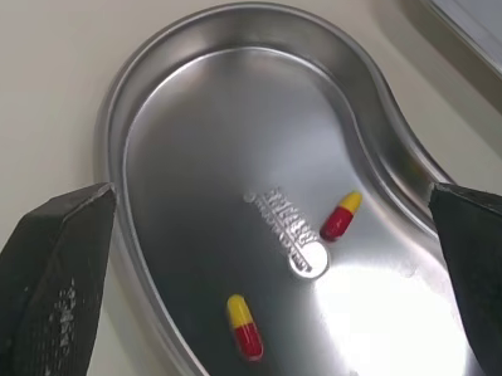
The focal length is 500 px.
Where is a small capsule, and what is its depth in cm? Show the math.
Location: (247, 335)
Endpoints: (233, 294), (255, 360)
Size in the image = √((255 - 233)² + (360 - 294)²) = 70 px
Actual size ≈ 2.2 cm
Depth = focal length · actual size / size in the image = 500 · 2.2 / 70 = 15.7 cm
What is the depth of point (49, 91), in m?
0.207
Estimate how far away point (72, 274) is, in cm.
7.4
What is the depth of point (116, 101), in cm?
18.6
